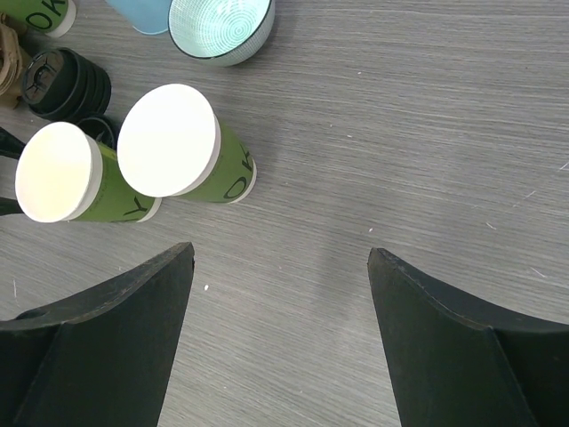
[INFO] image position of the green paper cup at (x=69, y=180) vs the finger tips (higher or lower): higher
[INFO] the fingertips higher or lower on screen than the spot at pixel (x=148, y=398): higher
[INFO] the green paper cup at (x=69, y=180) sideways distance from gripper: 178 millimetres left
